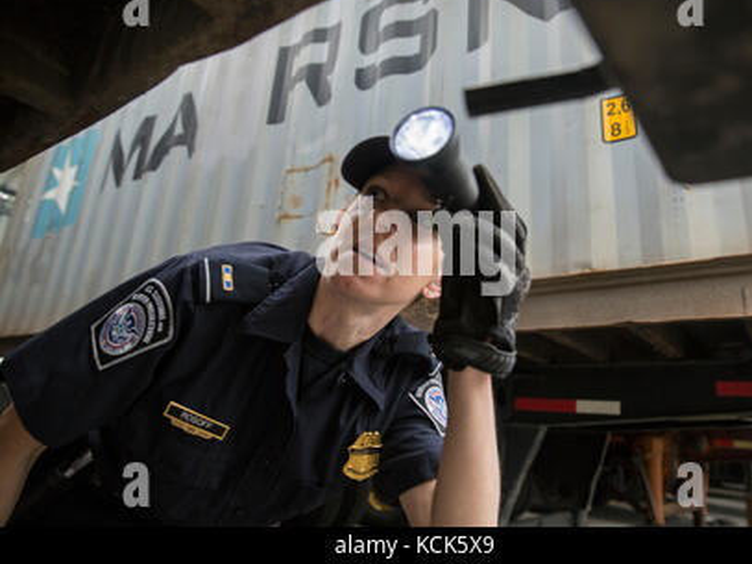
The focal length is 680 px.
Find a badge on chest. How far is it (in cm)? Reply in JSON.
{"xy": [363, 457], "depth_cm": 84.9}
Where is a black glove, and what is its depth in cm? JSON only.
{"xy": [485, 293], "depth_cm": 65.3}
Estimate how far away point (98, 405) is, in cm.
71.2
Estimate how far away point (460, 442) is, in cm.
72.8
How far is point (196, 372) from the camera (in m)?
0.77
